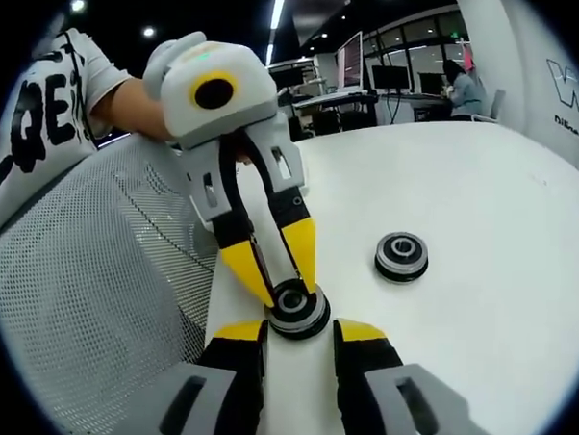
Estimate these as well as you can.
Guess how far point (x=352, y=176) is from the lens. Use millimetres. roughly 295 millimetres
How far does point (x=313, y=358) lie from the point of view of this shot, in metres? roughly 0.104 metres
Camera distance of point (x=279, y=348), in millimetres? roughly 115 millimetres
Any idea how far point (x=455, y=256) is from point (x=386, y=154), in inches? roughly 10.5 inches
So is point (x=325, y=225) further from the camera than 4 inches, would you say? yep
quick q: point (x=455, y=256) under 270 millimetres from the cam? yep
